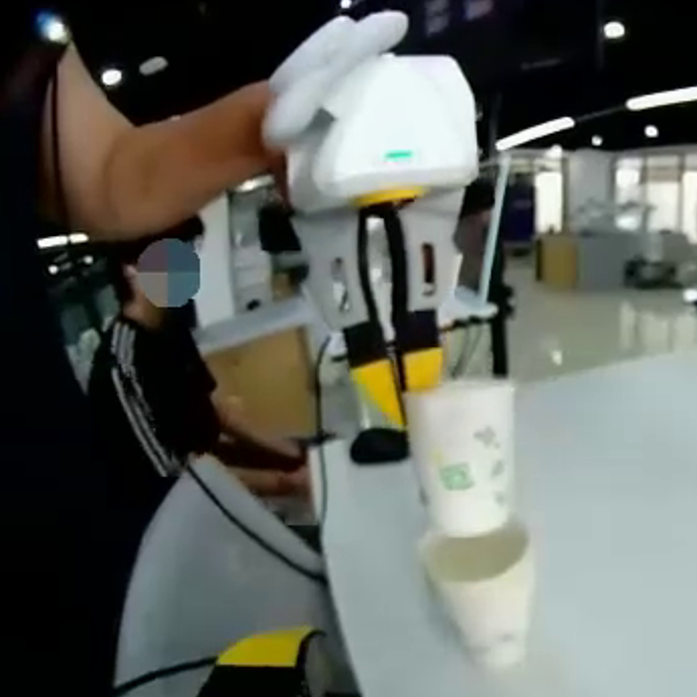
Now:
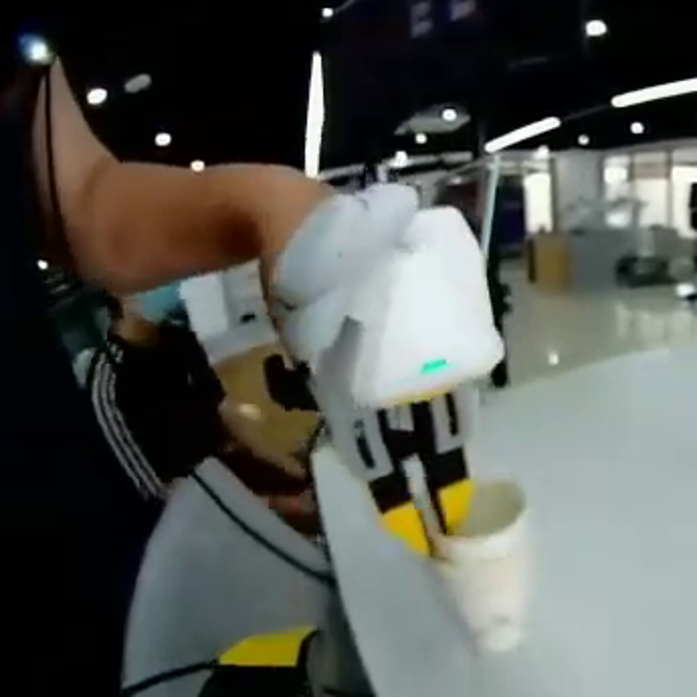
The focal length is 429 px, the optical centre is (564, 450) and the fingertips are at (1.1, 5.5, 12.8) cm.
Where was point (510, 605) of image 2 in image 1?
[513, 623]
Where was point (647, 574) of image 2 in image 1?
[645, 588]
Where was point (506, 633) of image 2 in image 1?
[508, 649]
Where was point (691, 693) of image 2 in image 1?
out of view
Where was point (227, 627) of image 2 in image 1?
[221, 627]
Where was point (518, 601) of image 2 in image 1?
[515, 615]
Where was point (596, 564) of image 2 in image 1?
[596, 576]
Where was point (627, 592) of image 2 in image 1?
[625, 606]
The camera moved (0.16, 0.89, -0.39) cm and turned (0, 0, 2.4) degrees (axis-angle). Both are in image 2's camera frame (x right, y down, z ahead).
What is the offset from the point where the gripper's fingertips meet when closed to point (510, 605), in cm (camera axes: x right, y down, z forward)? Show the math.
Match in image 1: (513, 623)
Lens distortion: too large to triangulate
Estimated depth ≈ 27.1 cm
Right of the camera ≈ -3.6 cm
Down from the camera ≈ 10.3 cm
Offset = (right, down, depth) - fingertips = (-3.6, 10.3, 27.1) - (1.1, 5.5, 12.8) = (-4.7, 4.8, 14.3) cm
Between the fingers? no
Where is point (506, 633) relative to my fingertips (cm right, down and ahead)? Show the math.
Match in image 1: (508, 649)
Lens distortion: too large to triangulate
Estimated depth ≈ 29.2 cm
Right of the camera ≈ -4.3 cm
Down from the camera ≈ 13.4 cm
Offset = (right, down, depth) - fingertips = (-4.3, 13.4, 29.2) - (1.1, 5.5, 12.8) = (-5.4, 7.9, 16.4) cm
Between the fingers? no
